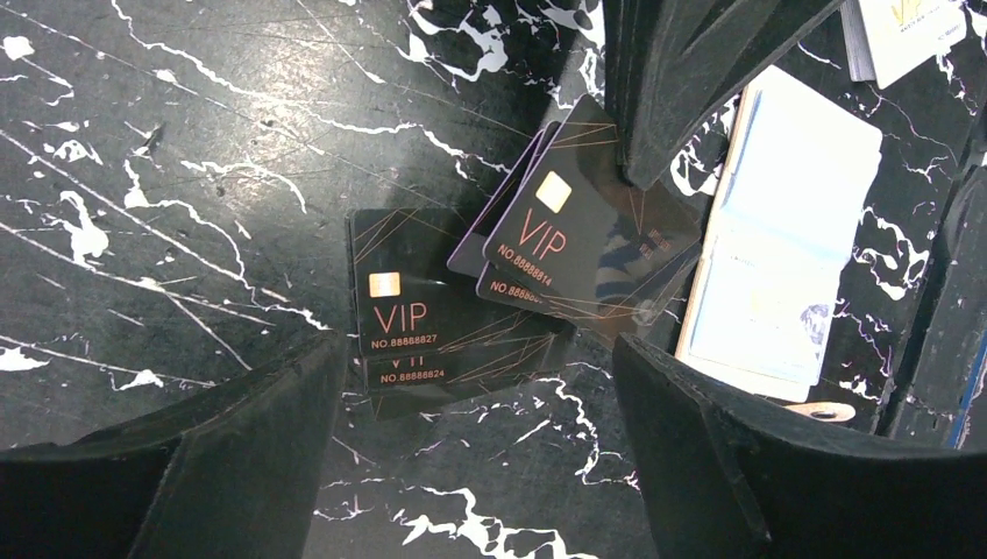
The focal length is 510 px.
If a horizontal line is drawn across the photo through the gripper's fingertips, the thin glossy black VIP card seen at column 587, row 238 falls above it.
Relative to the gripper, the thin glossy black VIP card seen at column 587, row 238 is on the right.
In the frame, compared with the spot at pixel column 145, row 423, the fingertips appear higher.
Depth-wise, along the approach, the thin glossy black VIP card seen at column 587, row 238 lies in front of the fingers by 2.9 centimetres.
